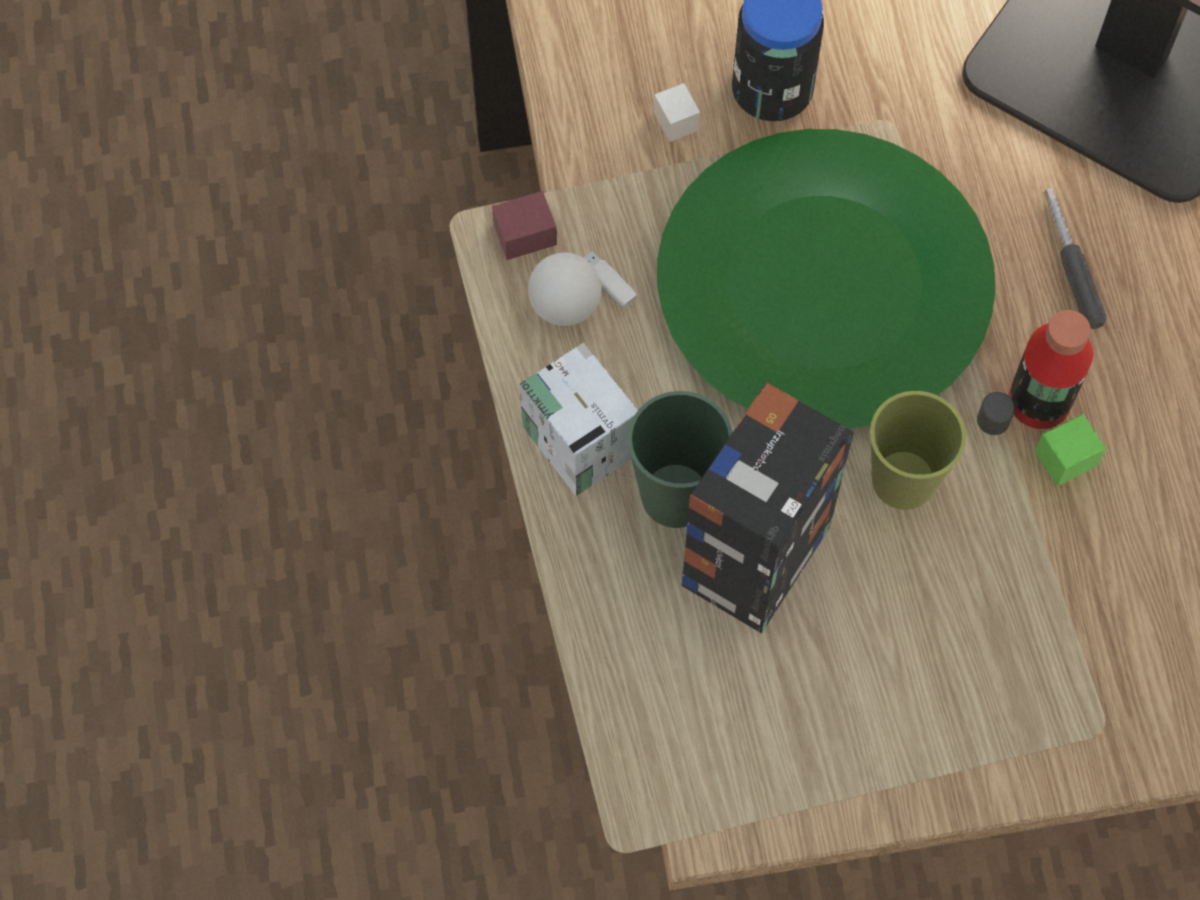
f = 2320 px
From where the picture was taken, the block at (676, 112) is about 1.86 meters away.
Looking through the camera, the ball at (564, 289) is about 1.76 meters away.
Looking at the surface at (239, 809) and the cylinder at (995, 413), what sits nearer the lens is the cylinder at (995, 413).
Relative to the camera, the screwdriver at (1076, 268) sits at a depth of 1.82 meters.
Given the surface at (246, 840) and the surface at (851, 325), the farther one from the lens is the surface at (246, 840).
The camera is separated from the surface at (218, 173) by 2.81 meters.
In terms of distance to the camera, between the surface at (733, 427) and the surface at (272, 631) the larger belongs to the surface at (272, 631).
